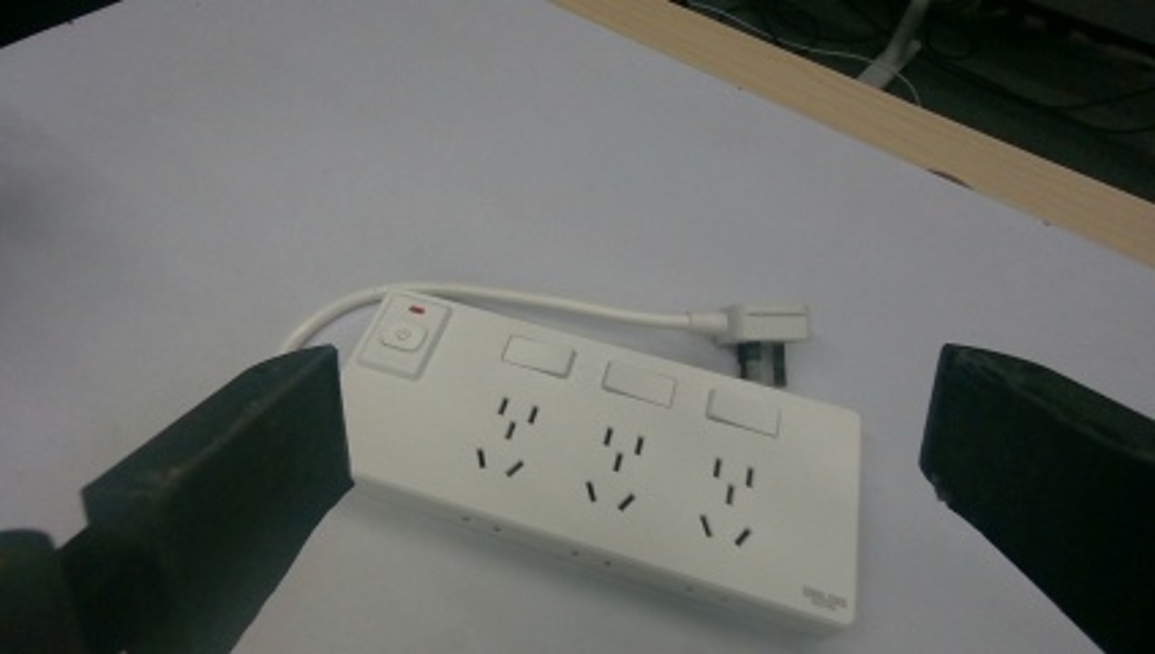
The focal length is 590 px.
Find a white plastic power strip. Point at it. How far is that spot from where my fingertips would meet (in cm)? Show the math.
Where the fingertips would meet: at (623, 360), depth: about 11.2 cm
White plastic power strip: at (660, 470), depth: about 22.8 cm
Forward = object depth - fingertip depth = 22.8 - 11.2 = 11.6 cm
Right of the fingertips: about 2.4 cm
Down from the fingertips: about 4.9 cm
Distance = sqrt(forward^2 + right^2 + down^2) = sqrt(11.6^2 + 2.4^2 + 4.9^2) = 12.8 cm
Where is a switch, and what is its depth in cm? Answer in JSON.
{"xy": [630, 380], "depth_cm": 24.8}
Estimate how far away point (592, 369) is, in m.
0.25
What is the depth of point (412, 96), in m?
0.39
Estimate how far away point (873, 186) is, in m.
0.36
